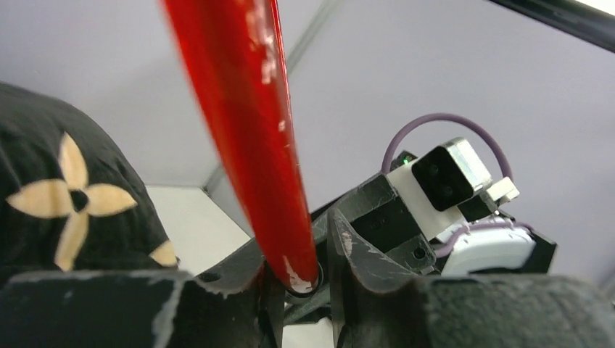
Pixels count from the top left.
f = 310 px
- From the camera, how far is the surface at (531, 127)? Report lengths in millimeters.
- Close to 763 millimeters.
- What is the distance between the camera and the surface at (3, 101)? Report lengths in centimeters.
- That's 37.2 centimeters.
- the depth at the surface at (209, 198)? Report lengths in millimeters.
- I'd say 1087 millimeters.
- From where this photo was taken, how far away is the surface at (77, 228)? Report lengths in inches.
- I'd estimate 15.5 inches.
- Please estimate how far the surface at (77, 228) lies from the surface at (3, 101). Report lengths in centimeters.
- Somewhere around 17.2 centimeters.
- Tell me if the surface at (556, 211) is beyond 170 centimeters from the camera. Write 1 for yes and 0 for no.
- 0
